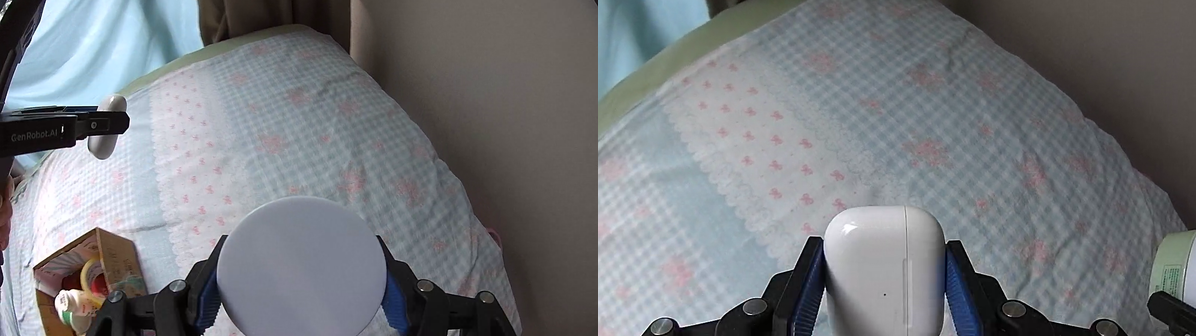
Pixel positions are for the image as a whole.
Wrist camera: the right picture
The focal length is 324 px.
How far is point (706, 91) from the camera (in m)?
0.42
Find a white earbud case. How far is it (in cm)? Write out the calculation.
Position in the image: (884, 281)
Endpoints: (825, 280), (945, 280)
Size in pixels = 945 - 825 = 120 px
Real size ≈ 3.9 cm
Distance = focal length · real size / size in pixels = 324 · 3.9 / 120 = 10.5 cm
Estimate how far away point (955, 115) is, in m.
0.45
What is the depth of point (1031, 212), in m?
0.41
